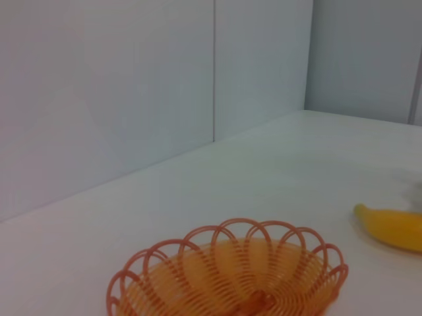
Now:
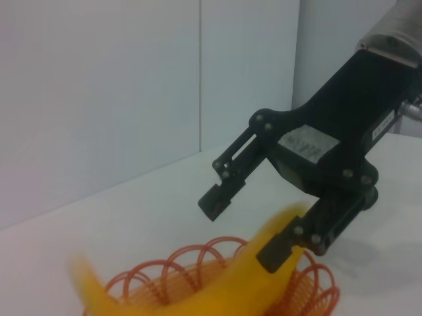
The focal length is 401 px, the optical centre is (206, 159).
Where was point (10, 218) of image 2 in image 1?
[34, 203]
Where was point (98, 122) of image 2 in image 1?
[116, 111]
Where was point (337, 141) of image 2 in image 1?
moved
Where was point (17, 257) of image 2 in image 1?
[41, 238]
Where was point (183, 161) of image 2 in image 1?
[197, 151]
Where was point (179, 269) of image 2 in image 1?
[194, 248]
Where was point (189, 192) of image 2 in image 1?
[203, 180]
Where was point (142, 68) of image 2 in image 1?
[157, 60]
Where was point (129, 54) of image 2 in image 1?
[145, 45]
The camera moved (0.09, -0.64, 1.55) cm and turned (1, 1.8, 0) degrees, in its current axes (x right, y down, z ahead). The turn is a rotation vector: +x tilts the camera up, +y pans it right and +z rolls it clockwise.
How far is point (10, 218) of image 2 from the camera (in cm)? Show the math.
In image 1: (34, 203)
Lens distortion: small
Without the rotation = (34, 203) rotated by (-1, -1.8, 0) degrees = (18, 211)
Disparity in x = 18 - 10 = 8 px, too small to triangulate
Estimated depth ≈ 44.8 cm
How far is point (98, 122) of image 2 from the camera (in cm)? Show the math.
In image 1: (116, 111)
Lens distortion: small
Without the rotation = (116, 111) rotated by (-1, -1.8, 0) degrees = (103, 118)
Disparity in x = 103 - 98 = 5 px, too small to triangulate
Estimated depth ≈ 50.5 cm
